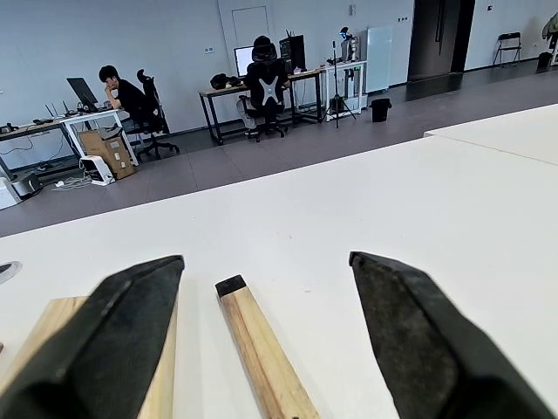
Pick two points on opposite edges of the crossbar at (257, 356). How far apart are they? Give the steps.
Real size ≈ 2.5 cm
Opposite edges: (244, 364), (280, 344)
Size in the image = √((280 − 244)² + (364 − 344)²) = 41 px
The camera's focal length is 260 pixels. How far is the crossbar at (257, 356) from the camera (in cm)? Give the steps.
Depth = focal length × real size ÷ size in the image = 260 × 2.5 ÷ 41 = 15.9 cm
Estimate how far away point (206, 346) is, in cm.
19.2
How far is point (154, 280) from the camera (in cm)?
7.9
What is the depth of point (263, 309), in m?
0.208
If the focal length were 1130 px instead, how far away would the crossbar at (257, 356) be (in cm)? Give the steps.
Depth = focal length × real size ÷ size in the image = 1130 × 2.5 ÷ 41 = 68.9 cm
